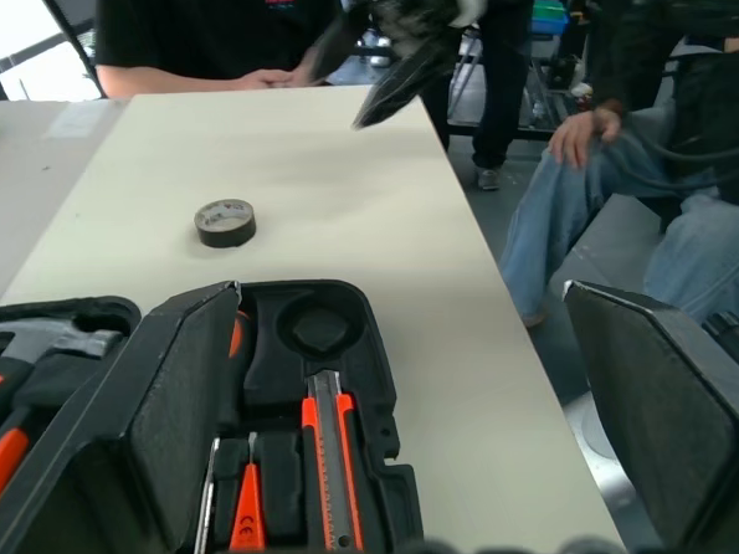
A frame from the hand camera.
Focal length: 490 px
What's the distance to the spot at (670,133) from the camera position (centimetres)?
100.7 centimetres
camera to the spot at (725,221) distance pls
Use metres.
0.810 metres
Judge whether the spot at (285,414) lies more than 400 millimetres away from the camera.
No
